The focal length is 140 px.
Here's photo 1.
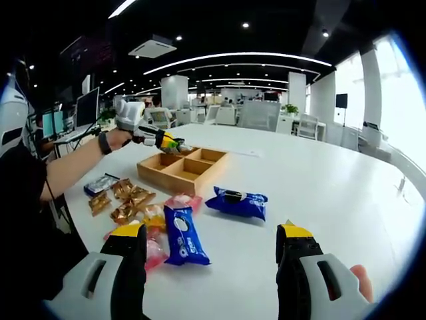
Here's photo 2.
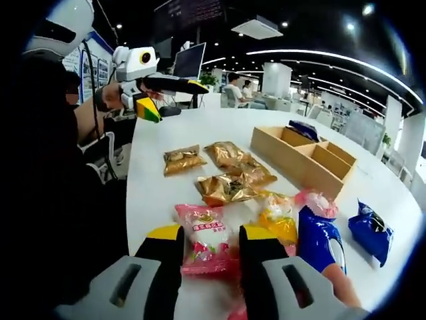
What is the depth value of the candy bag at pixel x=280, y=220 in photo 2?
around 11.6 cm

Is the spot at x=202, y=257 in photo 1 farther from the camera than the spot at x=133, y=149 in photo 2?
no

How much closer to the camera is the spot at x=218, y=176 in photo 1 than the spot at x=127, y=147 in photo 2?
126.7 cm

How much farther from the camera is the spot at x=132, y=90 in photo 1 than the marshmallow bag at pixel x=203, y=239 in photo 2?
471.3 cm

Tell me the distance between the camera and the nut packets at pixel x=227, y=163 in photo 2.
around 21.3 cm

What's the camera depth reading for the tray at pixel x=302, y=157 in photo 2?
around 18.0 cm

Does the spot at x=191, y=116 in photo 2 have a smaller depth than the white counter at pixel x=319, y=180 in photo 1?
no

